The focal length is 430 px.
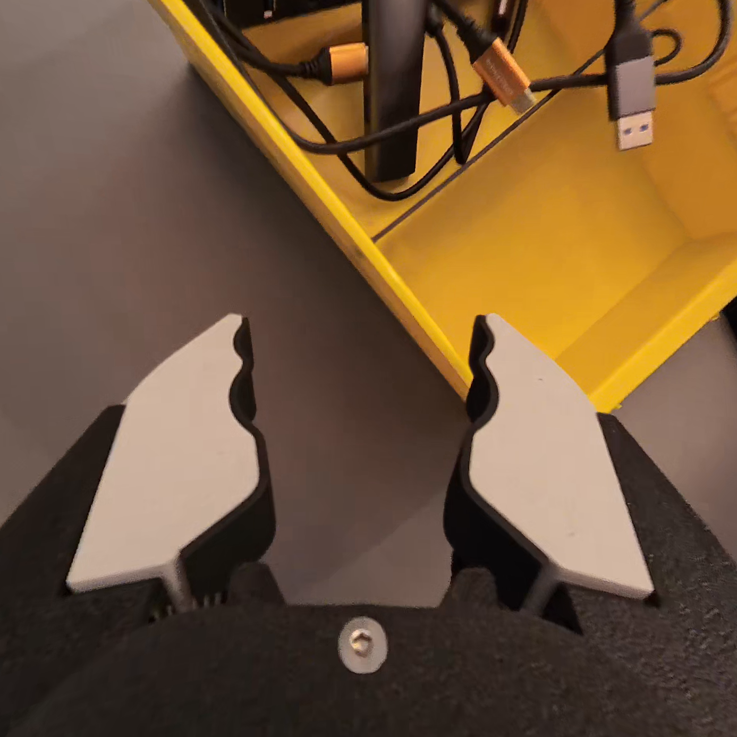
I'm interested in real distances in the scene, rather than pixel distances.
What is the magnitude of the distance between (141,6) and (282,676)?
0.29 metres

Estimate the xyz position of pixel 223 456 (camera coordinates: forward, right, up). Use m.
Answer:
(0.079, -0.026, -0.015)

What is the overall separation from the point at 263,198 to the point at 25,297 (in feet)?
0.43

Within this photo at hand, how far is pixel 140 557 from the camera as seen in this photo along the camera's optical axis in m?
0.06

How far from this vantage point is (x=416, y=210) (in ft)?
0.80

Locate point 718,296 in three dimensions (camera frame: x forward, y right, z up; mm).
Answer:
(231, 190, 40)

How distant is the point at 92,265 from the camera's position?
22.0 cm

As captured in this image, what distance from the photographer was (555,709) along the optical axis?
4.7cm

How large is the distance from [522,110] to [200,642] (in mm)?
187

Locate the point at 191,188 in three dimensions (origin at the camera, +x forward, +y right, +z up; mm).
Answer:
(223, -95, 97)

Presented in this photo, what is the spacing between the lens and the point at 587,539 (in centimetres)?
6.7

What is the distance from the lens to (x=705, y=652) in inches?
2.16

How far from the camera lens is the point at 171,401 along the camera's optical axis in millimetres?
90

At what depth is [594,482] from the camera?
76 millimetres

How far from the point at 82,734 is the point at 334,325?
0.21 m

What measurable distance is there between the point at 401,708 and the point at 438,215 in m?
0.24

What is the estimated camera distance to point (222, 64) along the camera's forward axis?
128 millimetres

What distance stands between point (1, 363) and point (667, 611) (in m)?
0.28
